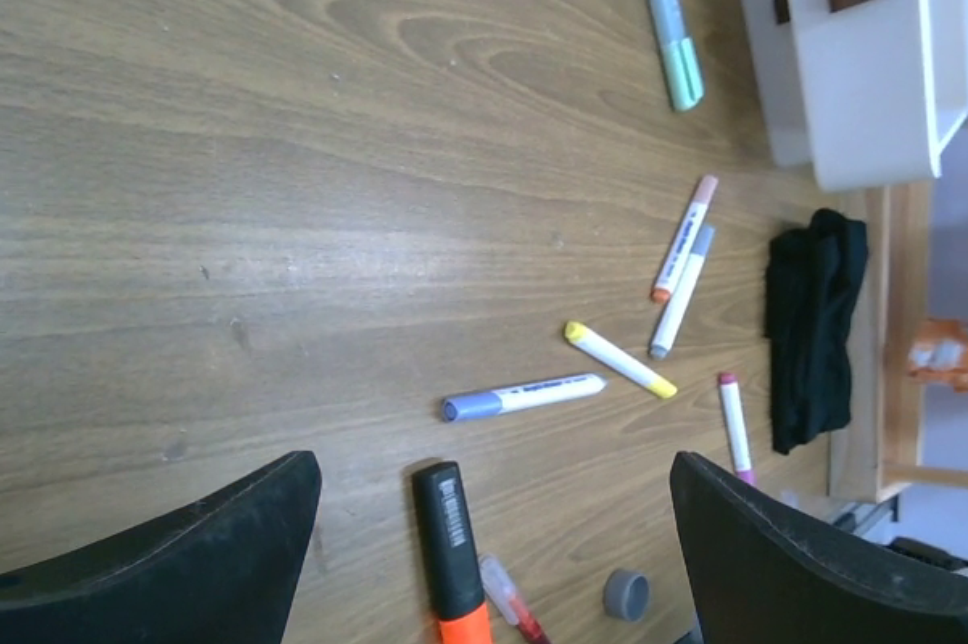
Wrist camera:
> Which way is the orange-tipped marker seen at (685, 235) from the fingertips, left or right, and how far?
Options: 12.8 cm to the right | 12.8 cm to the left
12.8 cm to the right
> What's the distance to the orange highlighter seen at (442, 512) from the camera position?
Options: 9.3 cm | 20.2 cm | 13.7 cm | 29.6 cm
29.6 cm
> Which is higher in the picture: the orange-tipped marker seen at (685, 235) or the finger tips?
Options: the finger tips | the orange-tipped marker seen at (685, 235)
the orange-tipped marker seen at (685, 235)
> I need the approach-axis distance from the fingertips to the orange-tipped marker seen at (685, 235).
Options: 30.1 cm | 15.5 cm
30.1 cm
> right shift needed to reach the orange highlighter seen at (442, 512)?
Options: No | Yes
No
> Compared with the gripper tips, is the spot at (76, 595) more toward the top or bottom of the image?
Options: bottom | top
bottom
